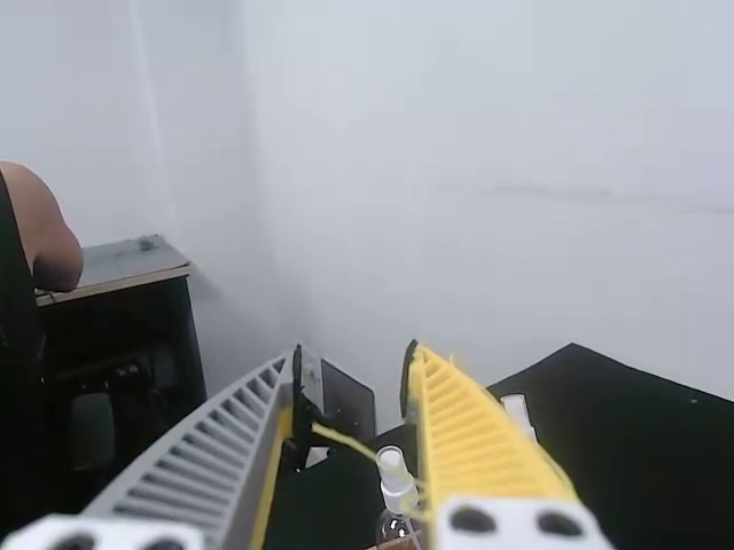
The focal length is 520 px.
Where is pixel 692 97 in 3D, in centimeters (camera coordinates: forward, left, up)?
(59.9, -39.1, 19.5)

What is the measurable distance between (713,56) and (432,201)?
48.2 cm

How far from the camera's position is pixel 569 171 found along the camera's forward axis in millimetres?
740

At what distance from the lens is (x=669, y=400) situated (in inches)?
26.25

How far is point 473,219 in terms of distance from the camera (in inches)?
35.53

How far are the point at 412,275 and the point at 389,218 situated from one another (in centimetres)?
12.9

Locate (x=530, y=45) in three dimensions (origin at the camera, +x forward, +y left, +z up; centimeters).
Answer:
(74.5, -25.4, 31.6)

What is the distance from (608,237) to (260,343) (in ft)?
4.07

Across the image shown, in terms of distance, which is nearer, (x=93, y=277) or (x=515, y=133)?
(x=515, y=133)

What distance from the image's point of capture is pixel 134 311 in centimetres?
148.8

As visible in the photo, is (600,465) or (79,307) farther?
(79,307)

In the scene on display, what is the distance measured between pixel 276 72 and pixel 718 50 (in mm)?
976

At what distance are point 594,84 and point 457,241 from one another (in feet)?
1.14

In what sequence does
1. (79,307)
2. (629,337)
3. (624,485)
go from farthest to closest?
(79,307) → (629,337) → (624,485)

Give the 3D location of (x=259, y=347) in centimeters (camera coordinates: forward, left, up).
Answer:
(173.5, 30.8, -26.8)

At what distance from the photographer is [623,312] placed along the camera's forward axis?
28.43 inches

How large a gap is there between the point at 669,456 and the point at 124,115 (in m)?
1.56

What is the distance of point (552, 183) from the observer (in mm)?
766

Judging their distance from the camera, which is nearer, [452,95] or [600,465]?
[600,465]

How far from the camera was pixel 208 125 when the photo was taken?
60.90 inches

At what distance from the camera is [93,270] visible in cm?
148.3

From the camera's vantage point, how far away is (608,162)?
69.4cm

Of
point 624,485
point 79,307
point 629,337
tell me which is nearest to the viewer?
point 624,485
